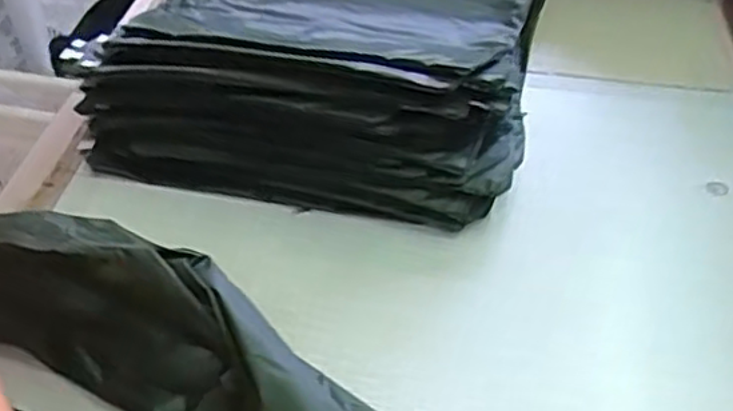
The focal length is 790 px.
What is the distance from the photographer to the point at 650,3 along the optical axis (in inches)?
30.97

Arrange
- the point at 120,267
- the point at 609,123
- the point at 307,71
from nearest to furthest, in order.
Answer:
the point at 120,267 < the point at 307,71 < the point at 609,123

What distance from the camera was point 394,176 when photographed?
54.9cm

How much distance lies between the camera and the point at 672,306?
1.728 ft

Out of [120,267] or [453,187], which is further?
[453,187]

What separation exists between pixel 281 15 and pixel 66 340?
372mm

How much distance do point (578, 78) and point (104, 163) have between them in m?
0.390

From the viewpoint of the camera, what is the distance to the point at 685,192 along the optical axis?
597mm

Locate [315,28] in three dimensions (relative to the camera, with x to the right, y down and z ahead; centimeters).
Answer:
(-4.7, -15.1, 69.2)

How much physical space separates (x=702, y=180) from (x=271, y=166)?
300 mm

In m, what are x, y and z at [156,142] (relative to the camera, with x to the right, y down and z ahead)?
(-0.155, -0.047, 0.571)

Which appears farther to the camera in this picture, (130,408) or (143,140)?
(143,140)

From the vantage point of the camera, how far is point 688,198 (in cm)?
59.2

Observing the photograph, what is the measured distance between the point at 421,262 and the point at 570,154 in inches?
5.89

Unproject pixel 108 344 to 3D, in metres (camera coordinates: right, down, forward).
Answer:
(-0.146, 0.079, 0.426)

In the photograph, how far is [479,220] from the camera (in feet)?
1.841

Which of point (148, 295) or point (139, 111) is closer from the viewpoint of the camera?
point (148, 295)

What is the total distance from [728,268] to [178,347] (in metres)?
0.353

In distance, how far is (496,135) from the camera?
23.40 inches

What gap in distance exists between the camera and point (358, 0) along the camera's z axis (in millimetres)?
718

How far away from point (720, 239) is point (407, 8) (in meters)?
0.306

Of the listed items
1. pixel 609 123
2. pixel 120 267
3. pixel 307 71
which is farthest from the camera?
pixel 609 123

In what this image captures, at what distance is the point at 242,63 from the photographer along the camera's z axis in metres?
0.549
